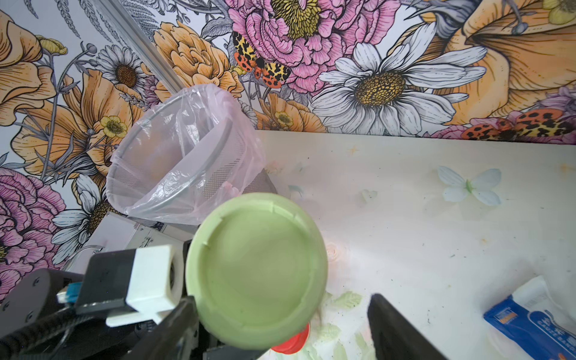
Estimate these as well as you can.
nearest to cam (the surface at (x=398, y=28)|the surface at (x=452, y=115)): The surface at (x=398, y=28)
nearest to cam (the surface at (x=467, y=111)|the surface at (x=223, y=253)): The surface at (x=223, y=253)
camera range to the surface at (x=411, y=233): 40.9 cm
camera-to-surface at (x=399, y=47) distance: 37.1 cm
